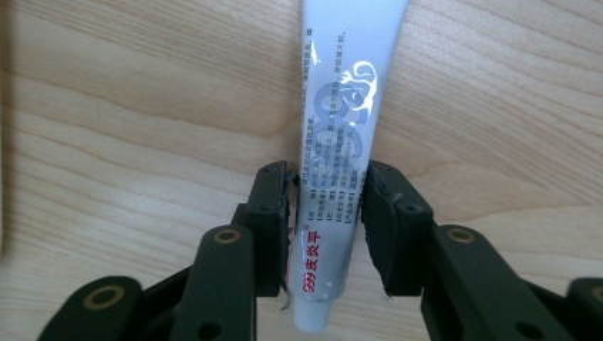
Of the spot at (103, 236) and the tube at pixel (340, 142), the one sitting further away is the spot at (103, 236).
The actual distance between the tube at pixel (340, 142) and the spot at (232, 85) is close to 4.3 cm.
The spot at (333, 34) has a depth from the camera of 7.3 cm.
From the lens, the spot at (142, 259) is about 12.3 cm away.
